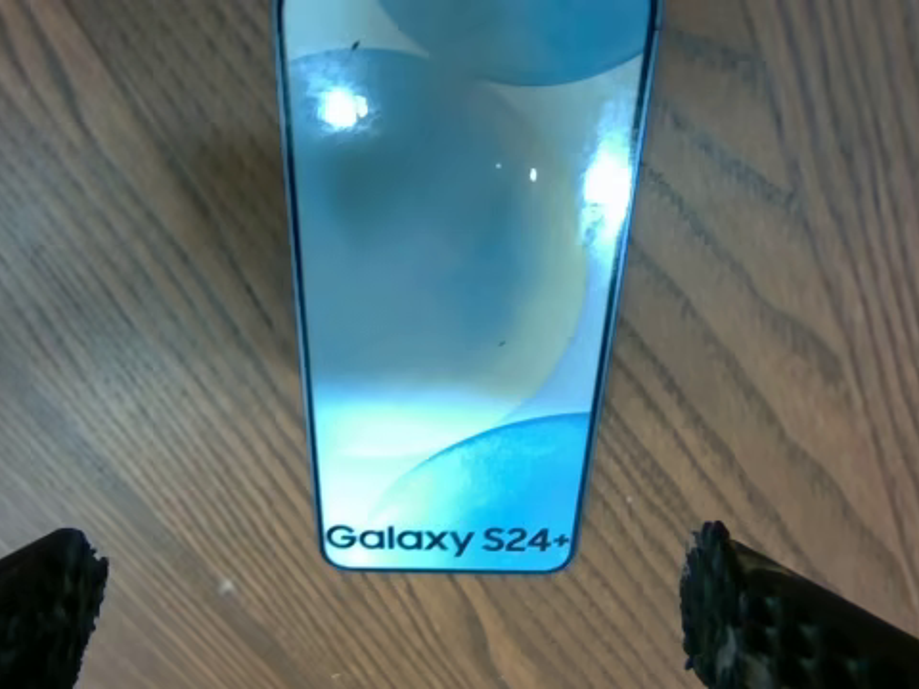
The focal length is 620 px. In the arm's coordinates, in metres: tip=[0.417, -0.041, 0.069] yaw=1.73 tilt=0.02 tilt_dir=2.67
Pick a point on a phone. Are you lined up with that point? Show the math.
Phone: at (468, 288)
Where the gripper would land: (394, 369)
Gap right in the picture ≈ 0.018 m
Gap up in the picture ≈ 0.021 m
Picture right, in the arm's axes = (cos(yaw), sin(yaw)) = (cos(1.73), sin(1.73)) = (-0.159, 0.987)
Picture up, in the arm's axes = (-sin(yaw), cos(yaw)) = (-0.987, -0.159)
Move = gap right × picture right + gap up × picture up = 0.018 × (-0.159, 0.987) + 0.021 × (-0.987, -0.159) = (-0.024, 0.014) m
New position = tip + move = (0.417, -0.041) + (-0.024, 0.014) = (0.393, -0.027) m
Length of the move = √((-0.024)² + 0.014²) = 0.028 m
Lined up (within 0.02 m)? 0.028 ≥ 0.02, so no
